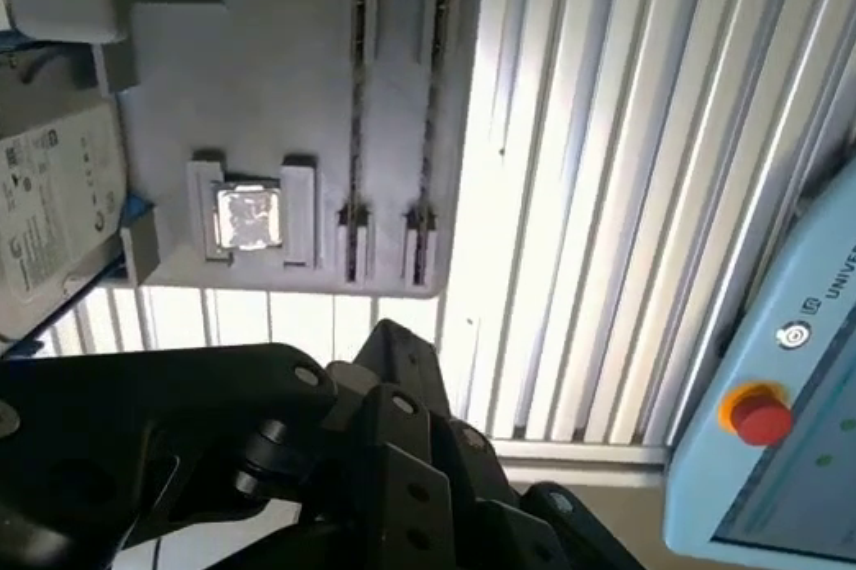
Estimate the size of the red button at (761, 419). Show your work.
Physical size ≈ 3.2 cm
Edge pixels: (741, 399), (781, 440)
Apparent size = √((781 - 741)² + (440 - 399)²) = 57 px
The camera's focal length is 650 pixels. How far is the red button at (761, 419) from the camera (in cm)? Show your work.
Distance from the camera = focal length × physical size / apparent size = 650 × 3.2 / 57 = 36.5 cm
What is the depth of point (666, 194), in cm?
34.5
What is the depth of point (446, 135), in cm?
32.7
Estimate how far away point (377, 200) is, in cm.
34.2
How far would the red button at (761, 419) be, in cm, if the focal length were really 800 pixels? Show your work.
Distance from the camera = focal length × physical size / apparent size = 800 × 3.2 / 57 = 44.9 cm
